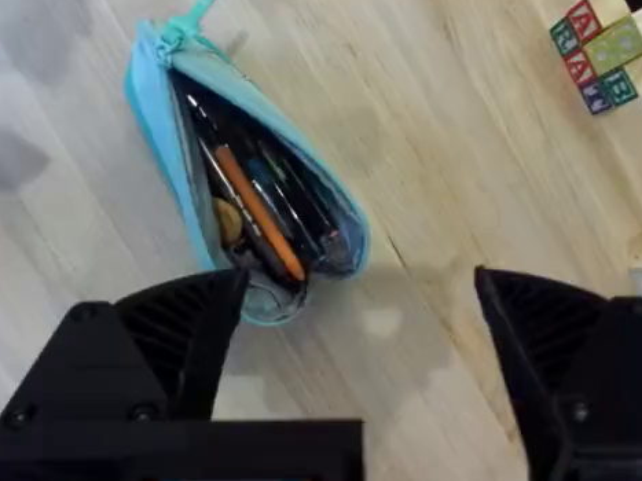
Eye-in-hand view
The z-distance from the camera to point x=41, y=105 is 396 mm.
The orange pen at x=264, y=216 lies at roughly 367 mm from the camera.
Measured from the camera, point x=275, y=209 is 376 mm away.
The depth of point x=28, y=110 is 395 mm.
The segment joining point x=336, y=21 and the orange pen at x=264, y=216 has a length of 185 mm.
